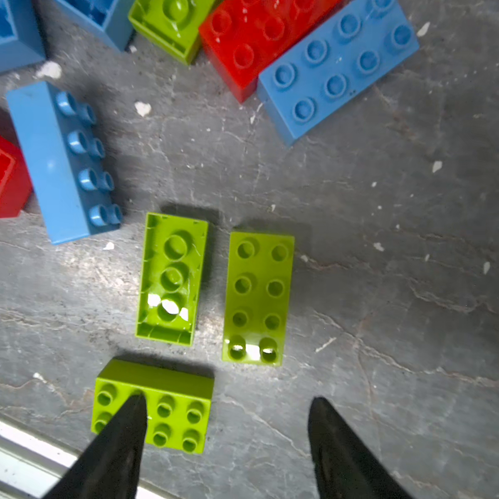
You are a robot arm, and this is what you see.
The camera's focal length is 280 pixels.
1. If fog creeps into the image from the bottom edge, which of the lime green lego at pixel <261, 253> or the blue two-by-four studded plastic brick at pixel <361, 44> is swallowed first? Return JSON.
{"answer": "the lime green lego"}
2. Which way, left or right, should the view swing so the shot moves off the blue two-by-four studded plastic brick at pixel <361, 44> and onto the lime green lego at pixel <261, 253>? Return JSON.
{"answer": "left"}
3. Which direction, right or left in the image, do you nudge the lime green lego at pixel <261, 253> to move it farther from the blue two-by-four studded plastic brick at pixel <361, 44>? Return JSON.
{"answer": "left"}
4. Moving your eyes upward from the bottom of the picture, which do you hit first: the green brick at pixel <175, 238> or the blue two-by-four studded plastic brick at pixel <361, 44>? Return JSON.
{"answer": "the green brick"}
